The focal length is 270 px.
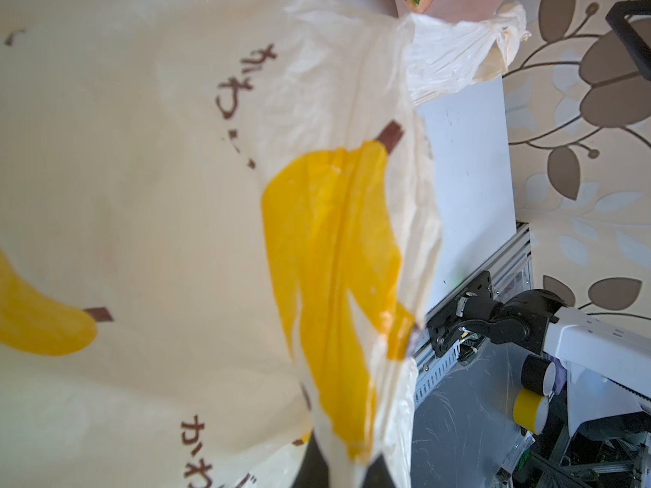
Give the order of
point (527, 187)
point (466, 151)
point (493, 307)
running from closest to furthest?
point (493, 307) < point (466, 151) < point (527, 187)

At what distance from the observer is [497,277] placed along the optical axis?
569mm

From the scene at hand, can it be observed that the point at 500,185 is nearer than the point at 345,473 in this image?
No

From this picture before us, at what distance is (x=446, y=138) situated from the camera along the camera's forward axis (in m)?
0.445

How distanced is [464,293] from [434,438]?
10.00 inches

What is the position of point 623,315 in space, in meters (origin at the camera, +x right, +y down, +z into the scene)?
(0.656, 0.148, 0.546)

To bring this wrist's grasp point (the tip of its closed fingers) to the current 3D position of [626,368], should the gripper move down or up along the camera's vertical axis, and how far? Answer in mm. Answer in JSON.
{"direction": "down", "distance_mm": 82}

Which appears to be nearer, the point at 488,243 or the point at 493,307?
the point at 493,307

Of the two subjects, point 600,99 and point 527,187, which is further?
point 527,187

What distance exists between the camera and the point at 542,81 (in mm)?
522

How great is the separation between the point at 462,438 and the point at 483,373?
5.06 inches

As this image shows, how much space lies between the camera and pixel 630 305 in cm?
53.0

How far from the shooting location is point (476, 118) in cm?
48.6

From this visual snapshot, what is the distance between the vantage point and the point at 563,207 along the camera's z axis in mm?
568

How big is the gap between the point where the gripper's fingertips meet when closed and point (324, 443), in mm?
29

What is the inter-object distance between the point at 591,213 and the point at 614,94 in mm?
213

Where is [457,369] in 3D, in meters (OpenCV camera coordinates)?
(0.256, 0.227, 0.508)

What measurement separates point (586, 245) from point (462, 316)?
36.6 centimetres

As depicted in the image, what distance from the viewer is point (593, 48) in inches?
17.74

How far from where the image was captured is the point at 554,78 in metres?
0.506

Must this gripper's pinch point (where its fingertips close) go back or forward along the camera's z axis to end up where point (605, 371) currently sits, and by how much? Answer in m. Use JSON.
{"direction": "forward", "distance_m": 0.204}

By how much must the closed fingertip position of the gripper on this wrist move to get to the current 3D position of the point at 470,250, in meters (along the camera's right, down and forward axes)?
(0.276, -0.039, 0.413)

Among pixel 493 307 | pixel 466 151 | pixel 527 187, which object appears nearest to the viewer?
pixel 493 307

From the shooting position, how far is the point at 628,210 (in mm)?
484

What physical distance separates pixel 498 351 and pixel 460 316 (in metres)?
0.220

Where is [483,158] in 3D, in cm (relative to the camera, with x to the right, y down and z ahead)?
(30.9, -15.5, 50.6)

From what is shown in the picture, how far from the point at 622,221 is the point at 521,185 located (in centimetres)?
19.6
